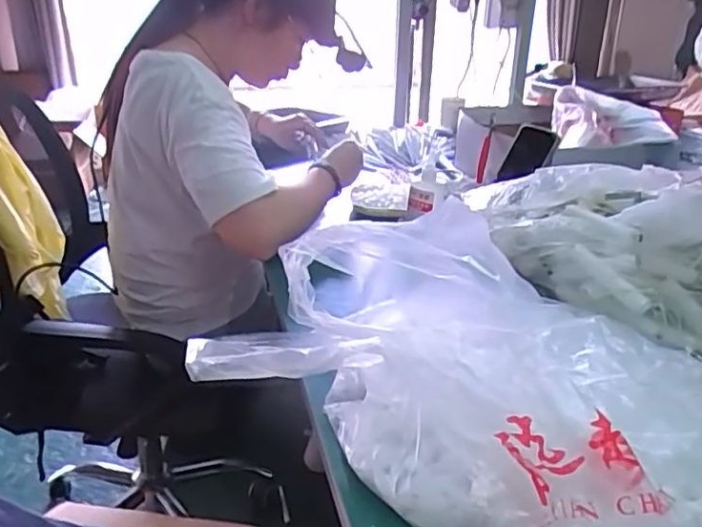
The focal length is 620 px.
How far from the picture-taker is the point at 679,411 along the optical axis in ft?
1.44

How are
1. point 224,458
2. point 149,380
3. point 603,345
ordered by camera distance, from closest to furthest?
1. point 603,345
2. point 149,380
3. point 224,458

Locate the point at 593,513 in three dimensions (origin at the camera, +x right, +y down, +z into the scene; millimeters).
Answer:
(142, 146, 371)

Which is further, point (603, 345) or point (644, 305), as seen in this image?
point (644, 305)

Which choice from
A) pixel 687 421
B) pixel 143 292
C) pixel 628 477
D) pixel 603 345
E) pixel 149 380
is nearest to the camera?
pixel 628 477

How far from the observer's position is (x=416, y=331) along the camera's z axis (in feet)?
1.42

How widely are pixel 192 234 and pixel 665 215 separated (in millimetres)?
642

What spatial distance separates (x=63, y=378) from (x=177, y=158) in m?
0.42

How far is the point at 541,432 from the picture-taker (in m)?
0.38

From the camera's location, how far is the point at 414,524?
408 mm

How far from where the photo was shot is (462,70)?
1.55 m

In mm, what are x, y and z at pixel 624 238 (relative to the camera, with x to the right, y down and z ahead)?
(268, -25, 624)

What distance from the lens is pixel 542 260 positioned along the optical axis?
0.67 m

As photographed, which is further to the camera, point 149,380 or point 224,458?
point 224,458

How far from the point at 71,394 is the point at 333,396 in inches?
24.90

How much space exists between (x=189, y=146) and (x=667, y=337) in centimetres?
58.9

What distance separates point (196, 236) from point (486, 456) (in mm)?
651

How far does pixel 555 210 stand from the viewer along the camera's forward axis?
70.0 cm

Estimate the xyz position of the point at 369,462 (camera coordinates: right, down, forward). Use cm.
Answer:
(1.3, 13.9, 43.4)

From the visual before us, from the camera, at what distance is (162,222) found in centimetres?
93.9

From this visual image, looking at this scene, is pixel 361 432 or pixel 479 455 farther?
pixel 361 432

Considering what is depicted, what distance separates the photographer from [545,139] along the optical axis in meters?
0.88

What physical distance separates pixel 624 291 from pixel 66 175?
1248mm
